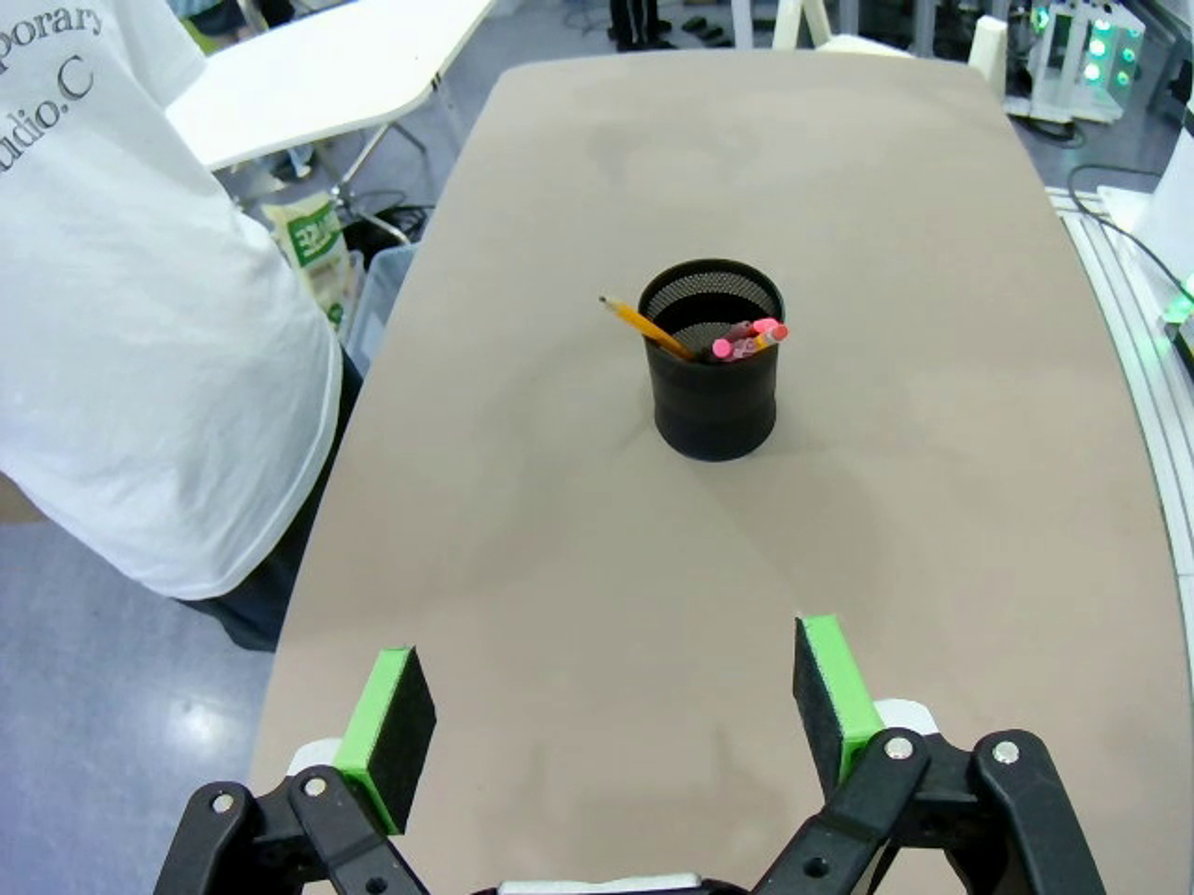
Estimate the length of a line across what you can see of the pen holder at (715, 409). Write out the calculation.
Real size ≈ 12.5 cm
Opposite edges: (710, 260), (710, 459)
Size in pixels = 459 - 260 = 199 px
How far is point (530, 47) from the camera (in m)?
2.650
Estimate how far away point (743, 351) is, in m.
0.330
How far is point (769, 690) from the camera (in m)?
0.355
